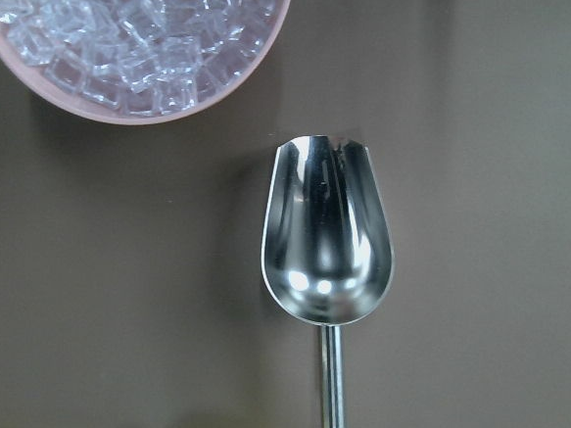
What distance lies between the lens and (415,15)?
36.9cm

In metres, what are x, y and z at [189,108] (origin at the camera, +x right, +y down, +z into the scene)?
(-0.060, -0.066, 0.282)

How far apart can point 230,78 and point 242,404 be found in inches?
10.51

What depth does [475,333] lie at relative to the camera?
0.383 metres

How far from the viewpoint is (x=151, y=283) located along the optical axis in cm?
37.7

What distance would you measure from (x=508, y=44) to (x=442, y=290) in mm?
208

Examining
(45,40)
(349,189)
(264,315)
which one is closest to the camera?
(45,40)

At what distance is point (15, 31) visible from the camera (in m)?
0.280

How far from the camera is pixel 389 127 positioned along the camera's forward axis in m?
0.374

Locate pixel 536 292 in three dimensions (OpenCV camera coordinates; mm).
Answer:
(210, 66, 382)

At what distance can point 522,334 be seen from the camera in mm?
384

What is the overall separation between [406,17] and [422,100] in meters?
0.068

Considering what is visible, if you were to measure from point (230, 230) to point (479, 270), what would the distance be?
0.689ft

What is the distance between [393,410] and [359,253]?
14.5cm

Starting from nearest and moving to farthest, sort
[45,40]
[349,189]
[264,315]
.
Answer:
[45,40]
[349,189]
[264,315]

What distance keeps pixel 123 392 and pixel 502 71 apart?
413mm

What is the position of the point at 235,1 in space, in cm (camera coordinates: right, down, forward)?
(-3.4, -14.5, 31.0)

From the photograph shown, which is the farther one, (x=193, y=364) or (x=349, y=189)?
(x=193, y=364)

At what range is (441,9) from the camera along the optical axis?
0.369m

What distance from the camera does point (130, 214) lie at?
37.4cm

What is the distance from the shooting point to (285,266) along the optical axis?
343 mm

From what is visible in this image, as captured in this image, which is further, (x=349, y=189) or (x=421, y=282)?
(x=421, y=282)

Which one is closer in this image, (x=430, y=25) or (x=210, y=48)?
(x=210, y=48)
